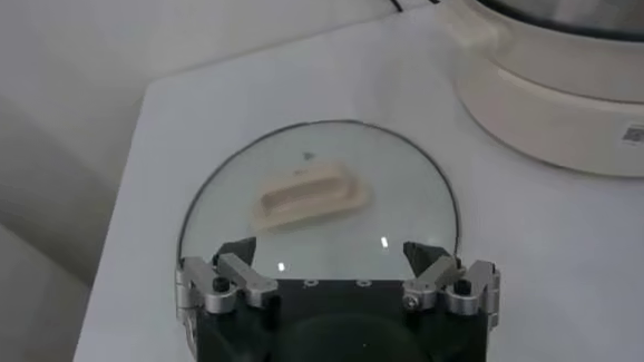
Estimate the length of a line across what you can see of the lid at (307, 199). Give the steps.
Actual span ≈ 27.2 cm
Edges: (194, 199), (452, 199)
Span in the image = 452 - 194 = 258 px
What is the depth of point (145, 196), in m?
0.441
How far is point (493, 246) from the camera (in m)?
0.316
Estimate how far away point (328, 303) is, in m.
0.150
